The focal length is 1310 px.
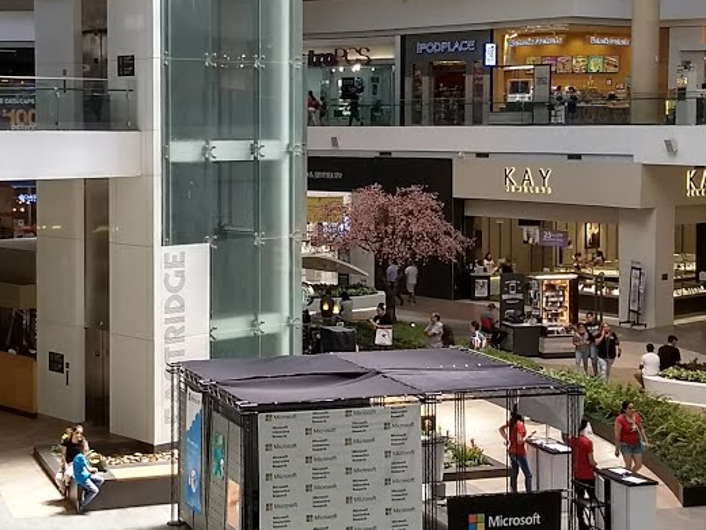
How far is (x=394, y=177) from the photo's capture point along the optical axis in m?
34.5

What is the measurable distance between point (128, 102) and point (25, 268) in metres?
4.31

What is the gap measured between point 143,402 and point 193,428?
3.96m

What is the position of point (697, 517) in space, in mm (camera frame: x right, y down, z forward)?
(4064, 2993, 16570)

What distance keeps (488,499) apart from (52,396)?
8774 millimetres

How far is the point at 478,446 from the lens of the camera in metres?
19.9

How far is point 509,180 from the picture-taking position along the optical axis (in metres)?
32.0

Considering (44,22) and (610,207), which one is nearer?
(44,22)

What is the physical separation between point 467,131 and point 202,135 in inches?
571

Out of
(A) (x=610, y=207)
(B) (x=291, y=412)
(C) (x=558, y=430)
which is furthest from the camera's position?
(A) (x=610, y=207)

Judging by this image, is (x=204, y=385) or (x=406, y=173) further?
(x=406, y=173)

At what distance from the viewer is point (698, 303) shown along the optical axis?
111ft

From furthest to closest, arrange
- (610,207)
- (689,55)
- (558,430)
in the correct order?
(689,55), (610,207), (558,430)

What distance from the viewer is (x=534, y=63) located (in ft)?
128

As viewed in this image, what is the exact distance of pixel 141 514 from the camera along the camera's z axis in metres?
16.1

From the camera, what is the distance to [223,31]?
1919cm

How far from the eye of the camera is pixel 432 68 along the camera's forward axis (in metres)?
40.1

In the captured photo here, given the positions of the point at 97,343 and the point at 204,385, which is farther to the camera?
the point at 97,343

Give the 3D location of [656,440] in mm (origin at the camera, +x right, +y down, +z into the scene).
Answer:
(4023, 2341, 18468)

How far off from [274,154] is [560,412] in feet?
19.3

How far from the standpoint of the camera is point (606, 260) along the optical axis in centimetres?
3402

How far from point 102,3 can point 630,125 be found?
14.4m

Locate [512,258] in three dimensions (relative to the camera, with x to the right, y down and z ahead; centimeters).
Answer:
(416, -19, 3553)
